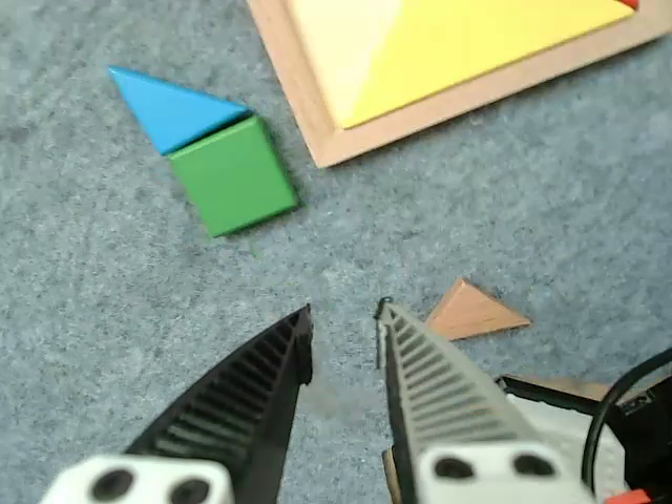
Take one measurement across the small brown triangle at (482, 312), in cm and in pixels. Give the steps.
Physical size ~ 1.9 cm
Opposite edges: (467, 337), (493, 296)
Size in pixels = sqrt((493 - 467)**2 + (337 - 296)**2) = 49 px
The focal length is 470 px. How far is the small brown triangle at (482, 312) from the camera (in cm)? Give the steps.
Depth = focal length * physical size / size in pixels = 470 * 1.9 / 49 = 18.2 cm
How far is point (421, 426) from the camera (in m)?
0.087
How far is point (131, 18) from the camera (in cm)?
15.7
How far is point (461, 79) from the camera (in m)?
0.154
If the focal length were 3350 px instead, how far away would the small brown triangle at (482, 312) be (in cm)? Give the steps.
Depth = focal length * physical size / size in pixels = 3350 * 1.9 / 49 = 129.9 cm
